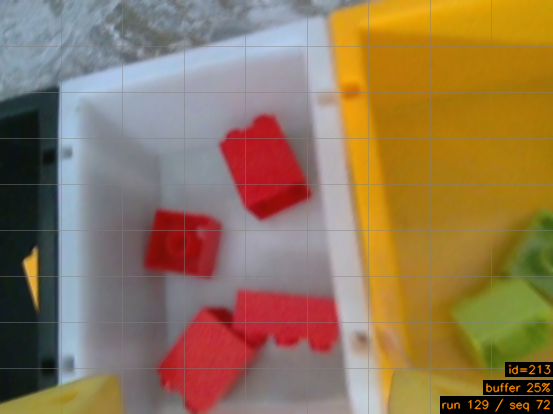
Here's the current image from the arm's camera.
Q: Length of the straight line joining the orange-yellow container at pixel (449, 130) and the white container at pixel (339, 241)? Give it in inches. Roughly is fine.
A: 4 in.
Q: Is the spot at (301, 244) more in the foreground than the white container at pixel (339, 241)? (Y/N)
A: N.
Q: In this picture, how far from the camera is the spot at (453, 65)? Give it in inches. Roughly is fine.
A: 8 in.
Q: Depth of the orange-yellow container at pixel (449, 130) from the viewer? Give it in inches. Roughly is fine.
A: 9 in.
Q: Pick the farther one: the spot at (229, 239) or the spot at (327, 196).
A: The spot at (229, 239).
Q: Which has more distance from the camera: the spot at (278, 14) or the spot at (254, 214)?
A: The spot at (278, 14).
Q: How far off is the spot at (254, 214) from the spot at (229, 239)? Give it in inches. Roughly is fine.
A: 1 in.
